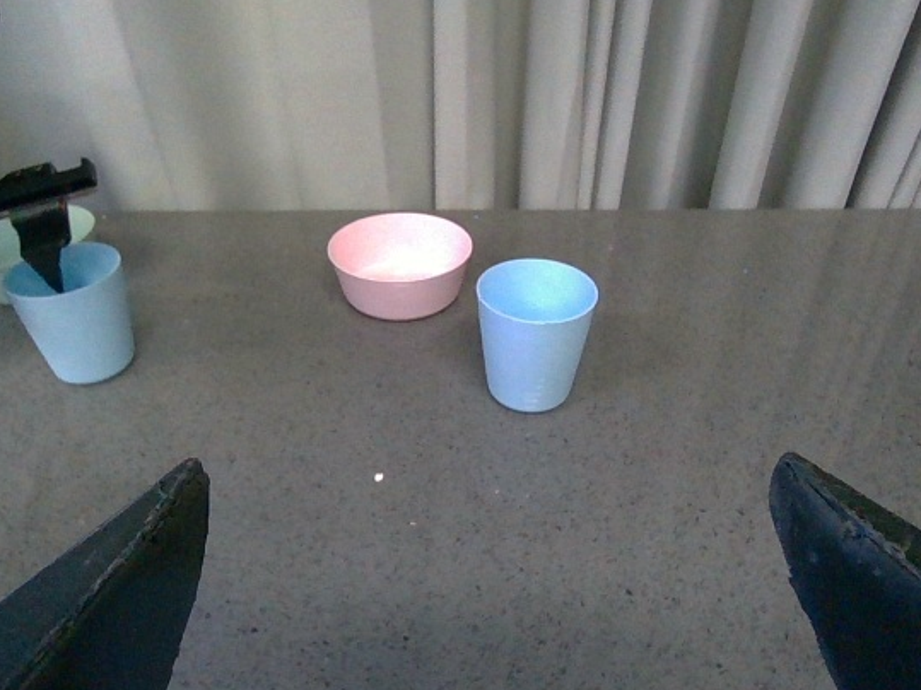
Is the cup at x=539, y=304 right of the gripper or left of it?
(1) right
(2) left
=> 1
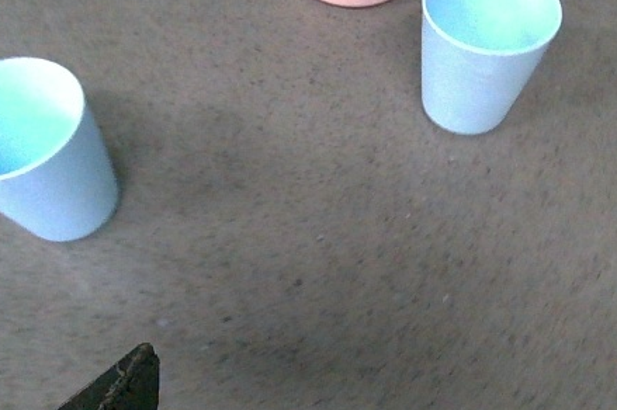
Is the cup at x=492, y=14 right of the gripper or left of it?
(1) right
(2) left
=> 1
